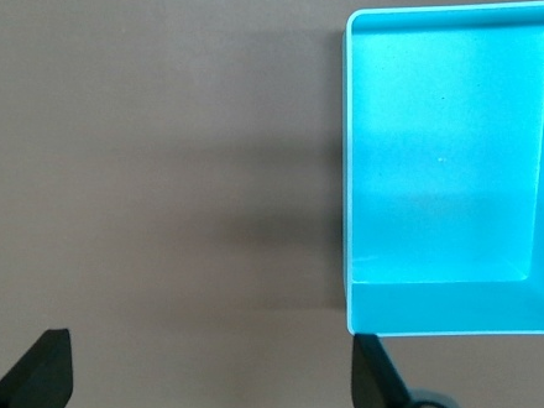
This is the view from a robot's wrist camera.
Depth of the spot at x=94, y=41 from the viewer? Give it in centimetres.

Approx. 51.7 centimeters.

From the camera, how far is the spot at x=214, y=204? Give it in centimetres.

Approx. 57.1 centimeters.

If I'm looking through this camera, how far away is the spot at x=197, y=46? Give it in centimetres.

Approx. 51.8 centimeters.

